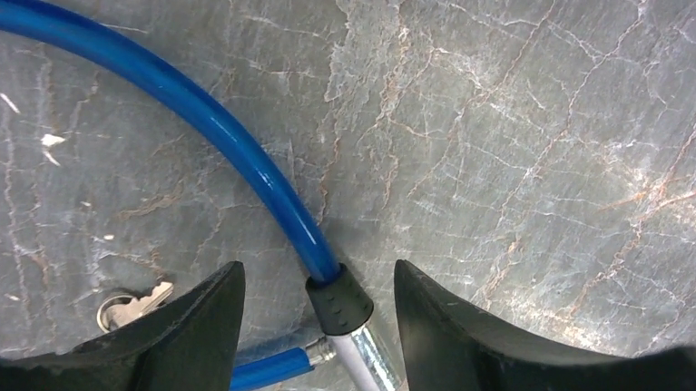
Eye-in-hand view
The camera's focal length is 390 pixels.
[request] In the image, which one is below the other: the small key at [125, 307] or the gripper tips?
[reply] The small key at [125, 307] appears below the gripper tips in the image.
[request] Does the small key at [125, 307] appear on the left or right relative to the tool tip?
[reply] Left, that's it.
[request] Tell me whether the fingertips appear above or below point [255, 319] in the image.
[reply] In the image, the fingertips are above point [255, 319].
